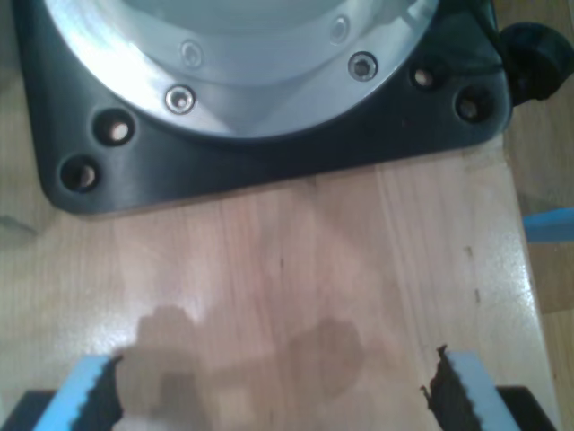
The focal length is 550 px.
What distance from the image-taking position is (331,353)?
0.17 meters

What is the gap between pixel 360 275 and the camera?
174mm

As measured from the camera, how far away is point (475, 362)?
11.9 centimetres

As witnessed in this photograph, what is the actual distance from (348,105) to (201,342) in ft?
0.28

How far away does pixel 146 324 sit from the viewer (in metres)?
0.17

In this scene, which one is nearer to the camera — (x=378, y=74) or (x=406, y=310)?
(x=378, y=74)

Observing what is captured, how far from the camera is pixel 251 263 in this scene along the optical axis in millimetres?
173

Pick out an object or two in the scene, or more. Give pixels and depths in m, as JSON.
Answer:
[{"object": "bare wooden table", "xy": [296, 270], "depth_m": 0.173}, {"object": "black base plate", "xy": [270, 171], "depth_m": 0.170}]

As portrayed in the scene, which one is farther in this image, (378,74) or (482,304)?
(482,304)

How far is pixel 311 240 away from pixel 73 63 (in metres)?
0.09

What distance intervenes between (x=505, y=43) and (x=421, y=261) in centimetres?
7.4

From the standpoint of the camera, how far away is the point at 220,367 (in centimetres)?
17.1

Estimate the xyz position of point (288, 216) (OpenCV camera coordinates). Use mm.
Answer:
(0, -1, 174)

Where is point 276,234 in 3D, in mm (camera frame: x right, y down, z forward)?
(-4, 5, 174)

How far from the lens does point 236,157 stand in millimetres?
158

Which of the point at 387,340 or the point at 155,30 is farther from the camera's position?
the point at 387,340

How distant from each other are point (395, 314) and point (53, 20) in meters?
0.13

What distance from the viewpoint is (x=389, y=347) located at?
0.568 feet
